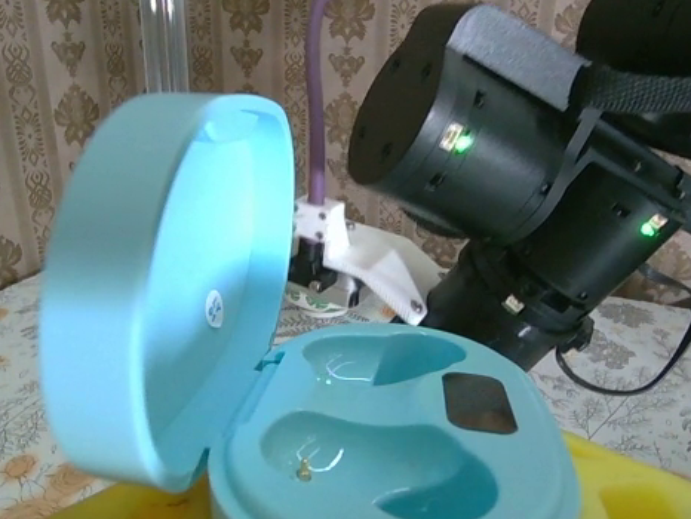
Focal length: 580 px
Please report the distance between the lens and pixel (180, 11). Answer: 0.778 m
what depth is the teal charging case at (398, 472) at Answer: 0.065 m
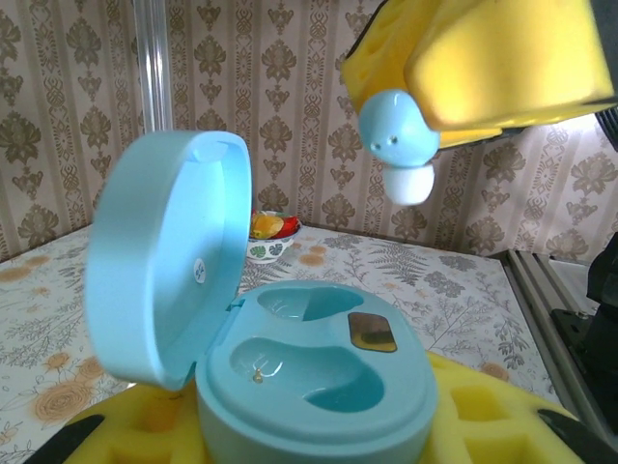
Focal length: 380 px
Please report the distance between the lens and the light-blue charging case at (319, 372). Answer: 0.065 m
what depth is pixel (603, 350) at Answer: 0.387 m
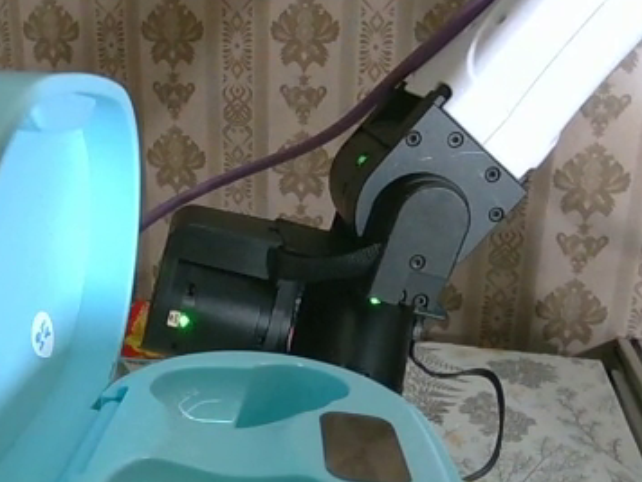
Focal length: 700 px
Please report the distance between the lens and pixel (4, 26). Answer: 0.756 m
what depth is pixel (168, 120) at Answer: 0.754 m
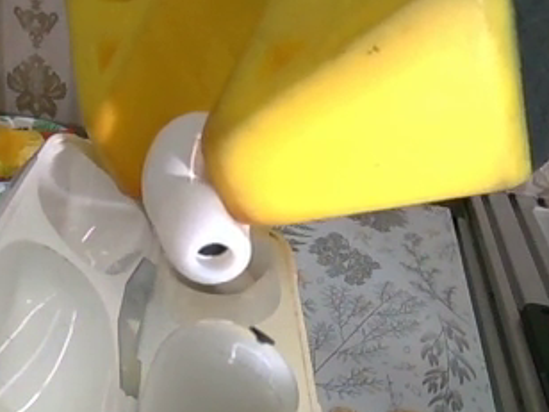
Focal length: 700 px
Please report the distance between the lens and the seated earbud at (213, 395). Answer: 0.061 m
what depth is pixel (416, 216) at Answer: 0.663 m
